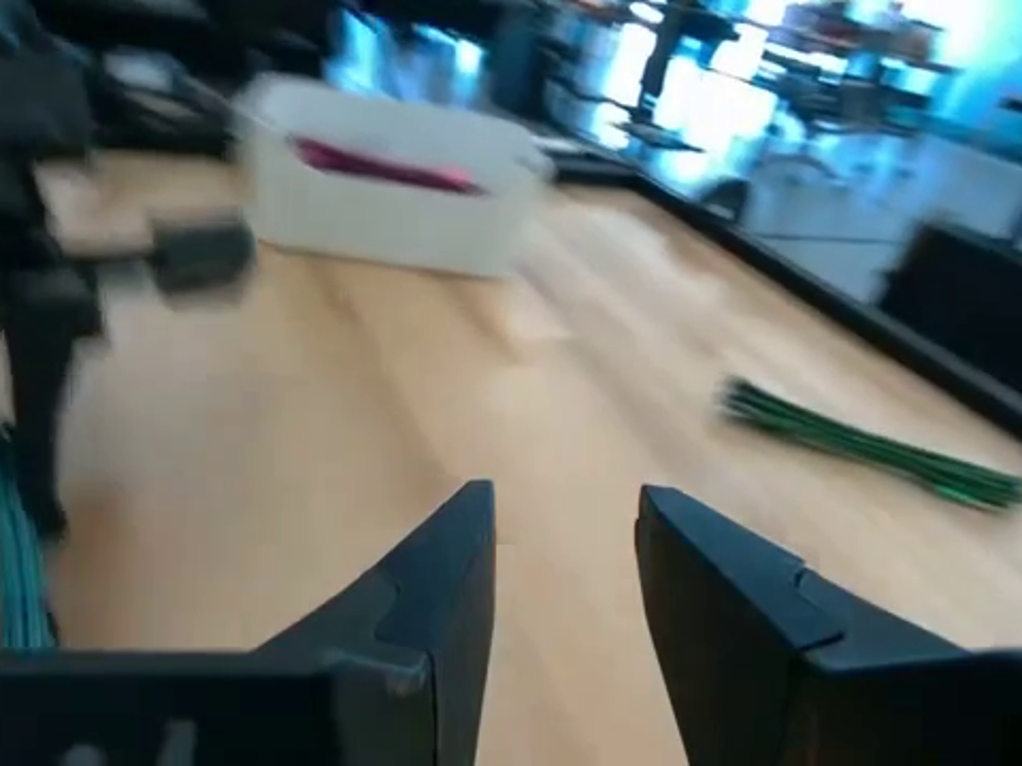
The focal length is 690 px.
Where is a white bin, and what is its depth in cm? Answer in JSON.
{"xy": [326, 213], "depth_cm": 44.1}
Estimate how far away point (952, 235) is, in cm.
216.1
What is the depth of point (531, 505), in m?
0.299
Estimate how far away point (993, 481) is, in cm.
36.5
